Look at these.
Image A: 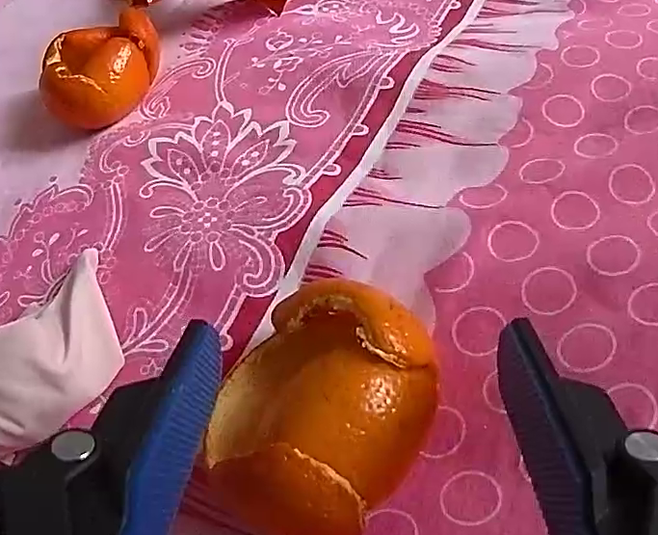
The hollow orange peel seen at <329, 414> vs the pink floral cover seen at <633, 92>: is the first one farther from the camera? no
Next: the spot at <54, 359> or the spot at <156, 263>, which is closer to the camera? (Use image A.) the spot at <54, 359>
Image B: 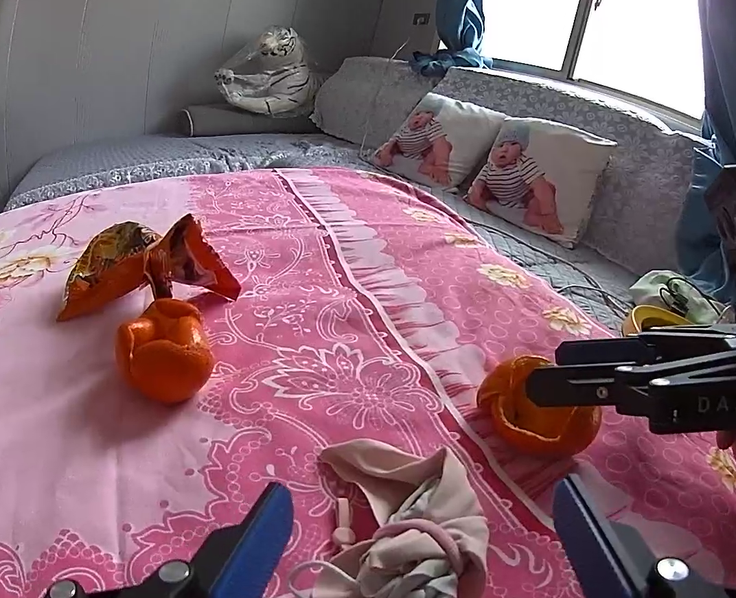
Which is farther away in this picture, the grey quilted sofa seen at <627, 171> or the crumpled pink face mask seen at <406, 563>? the grey quilted sofa
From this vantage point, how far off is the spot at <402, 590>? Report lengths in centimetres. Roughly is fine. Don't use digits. ten centimetres
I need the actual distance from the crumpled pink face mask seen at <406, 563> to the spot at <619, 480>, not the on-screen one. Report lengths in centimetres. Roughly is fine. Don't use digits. fourteen centimetres
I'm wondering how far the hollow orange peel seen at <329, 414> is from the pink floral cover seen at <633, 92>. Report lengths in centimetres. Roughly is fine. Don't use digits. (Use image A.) fifteen centimetres
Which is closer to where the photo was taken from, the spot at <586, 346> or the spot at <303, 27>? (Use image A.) the spot at <586, 346>
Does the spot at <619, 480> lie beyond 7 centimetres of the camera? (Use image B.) yes
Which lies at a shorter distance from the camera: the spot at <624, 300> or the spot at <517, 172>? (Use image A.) the spot at <624, 300>
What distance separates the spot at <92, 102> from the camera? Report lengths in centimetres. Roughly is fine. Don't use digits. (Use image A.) twenty-four centimetres
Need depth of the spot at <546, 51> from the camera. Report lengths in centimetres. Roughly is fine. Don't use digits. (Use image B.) one hundred sixty-nine centimetres
